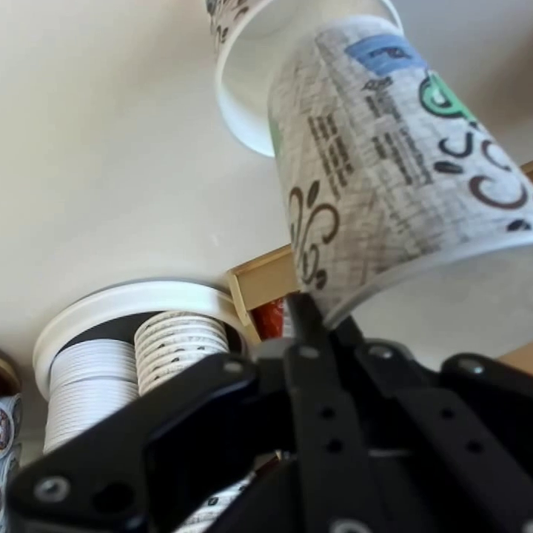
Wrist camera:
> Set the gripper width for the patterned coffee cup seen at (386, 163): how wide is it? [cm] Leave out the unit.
7.1
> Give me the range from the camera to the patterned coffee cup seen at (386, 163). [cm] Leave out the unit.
15.3
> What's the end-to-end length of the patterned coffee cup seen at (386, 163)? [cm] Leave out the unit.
12.9
